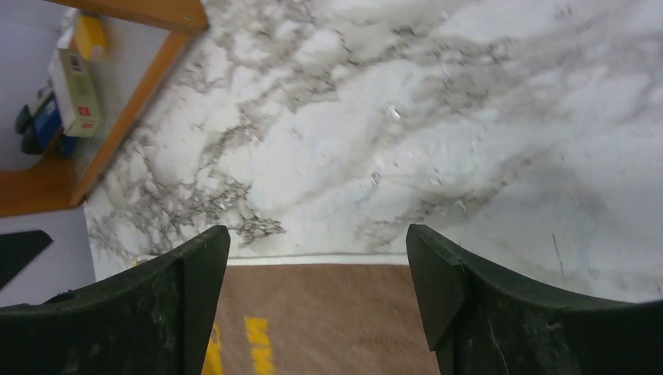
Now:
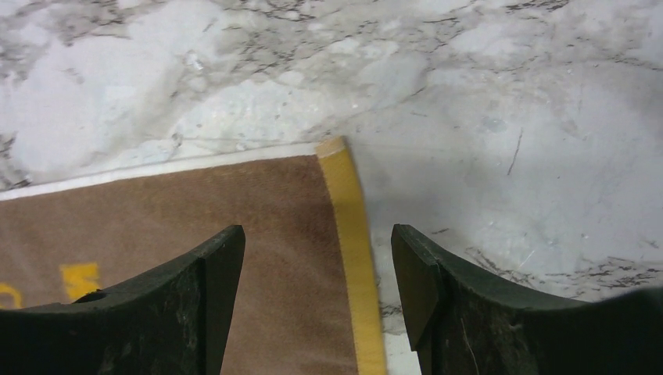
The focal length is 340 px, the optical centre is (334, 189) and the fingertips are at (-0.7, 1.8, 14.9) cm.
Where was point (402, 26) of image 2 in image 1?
[612, 49]
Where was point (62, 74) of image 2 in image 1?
[288, 134]
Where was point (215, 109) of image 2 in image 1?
[411, 150]
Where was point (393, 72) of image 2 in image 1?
[604, 95]
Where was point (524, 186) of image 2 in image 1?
out of view
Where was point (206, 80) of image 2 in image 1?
[402, 125]
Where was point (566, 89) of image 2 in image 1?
out of view
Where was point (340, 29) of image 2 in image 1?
[537, 64]
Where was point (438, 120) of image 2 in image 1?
out of view
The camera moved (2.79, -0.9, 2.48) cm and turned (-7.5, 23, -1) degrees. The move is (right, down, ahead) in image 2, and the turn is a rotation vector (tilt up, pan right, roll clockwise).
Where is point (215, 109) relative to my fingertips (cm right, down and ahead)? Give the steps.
In image 1: (411, 150)
Lens distortion: small
Without the rotation = (411, 150) rotated by (7.5, -23, 1) degrees = (274, 104)
Parallax in x = 274 - 215 = 59 px
Pixels from centre = 274 - 334 = -60 px
Depth = (focal length × move right - pixels from centre × move ahead) / parallax = (340 × 2.79 - (-60) × 2.48) / 59 = (948.6 - (-148.8)) / 59 = 1097.4 / 59 = 18.6 cm
Right of the camera = (x - centre x) × depth / focal length = (215 - 334) × 18.6 / 340 = -6.5 cm
Down from the camera = (y - centre y) × depth / focal length = (109 - 189) × 18.6 / 340 = -4.4 cm
Offset = (right, down, depth) - fingertips = (-6.5, -4.4, 18.6) - (-0.7, 1.8, 14.9) = (-5.8, -6.2, 3.7) cm
Between the fingers? no
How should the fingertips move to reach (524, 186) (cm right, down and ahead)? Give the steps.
In image 1: out of view, so can't triangulate
Estimated depth ≈ 15.1 cm
Right of the camera = (x - centre x) × depth / focal length = (524 - 334) × 15.1 / 340 = 8.4 cm
Down from the camera = (y - centre y) × depth / focal length = (186 - 189) × 15.1 / 340 = -0.1 cm
Offset = (right, down, depth) - fingertips = (8.4, -0.1, 15.1) - (-0.7, 1.8, 14.9) = (9.1, -1.9, 0.2) cm
Between the fingers? no
